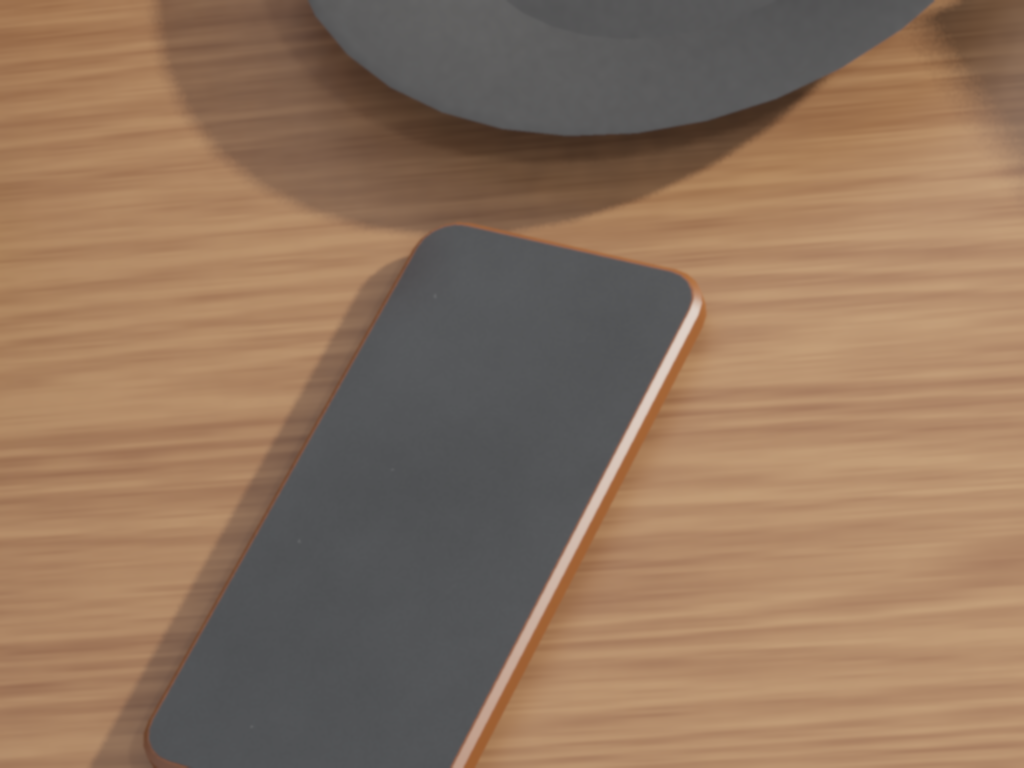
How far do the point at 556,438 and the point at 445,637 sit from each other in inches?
2.24

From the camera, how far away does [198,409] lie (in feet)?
3.510

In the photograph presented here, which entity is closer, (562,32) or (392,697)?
(392,697)

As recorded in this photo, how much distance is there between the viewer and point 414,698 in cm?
99.3

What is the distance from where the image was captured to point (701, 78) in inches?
42.22

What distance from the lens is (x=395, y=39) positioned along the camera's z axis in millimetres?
1103

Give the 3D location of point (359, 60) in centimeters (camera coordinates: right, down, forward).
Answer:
(-3.8, -8.0, 109.7)

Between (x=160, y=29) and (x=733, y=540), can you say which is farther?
(x=160, y=29)

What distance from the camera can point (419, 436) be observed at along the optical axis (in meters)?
1.037

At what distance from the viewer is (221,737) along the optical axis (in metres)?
1.000

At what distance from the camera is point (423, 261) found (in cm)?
106.8

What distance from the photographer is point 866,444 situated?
1.012m

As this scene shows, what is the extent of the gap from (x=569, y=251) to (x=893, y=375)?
0.087 metres

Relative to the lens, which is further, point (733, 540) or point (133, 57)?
point (133, 57)

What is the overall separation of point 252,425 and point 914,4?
0.614 ft

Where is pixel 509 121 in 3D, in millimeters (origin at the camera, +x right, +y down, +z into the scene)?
(-1, -63, 1073)

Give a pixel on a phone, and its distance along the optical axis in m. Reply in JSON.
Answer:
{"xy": [433, 511], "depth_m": 1.022}

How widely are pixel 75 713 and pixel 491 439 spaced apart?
11.5 cm
